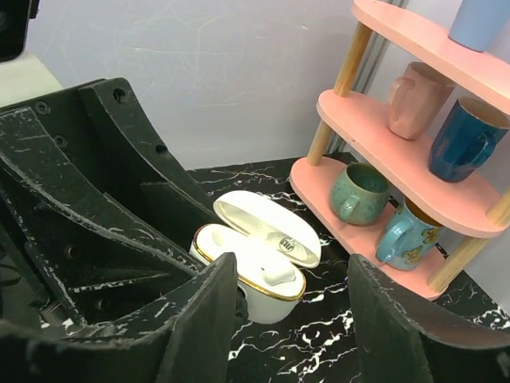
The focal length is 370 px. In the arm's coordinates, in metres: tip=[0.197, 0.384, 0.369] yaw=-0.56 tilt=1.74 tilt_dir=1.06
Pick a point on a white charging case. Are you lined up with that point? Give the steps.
White charging case: pixel (266, 237)
Spot straight below the gripper: (284, 274)
Gap right in the picture ≈ -0.010 m
Gap up in the picture ≈ 0.015 m
Picture right, in the arm's axes = (cos(yaw), sin(yaw)) = (cos(-0.56), sin(-0.56)) = (0.847, -0.531)
Picture up, in the arm's axes = (-sin(yaw), cos(yaw)) = (0.531, 0.847)
Move = gap right * picture right + gap up * picture up = -0.010 * (0.847, -0.531) + 0.015 * (0.531, 0.847) = (-0.001, 0.018) m
Goal = tip + move = (0.197, 0.384) + (-0.001, 0.018) = (0.196, 0.402) m
Distance to move = sqrt((-0.001)^2 + 0.018^2) = 0.018 m
Lined up (within 0.02 m)? 0.018 < 0.02, so yes
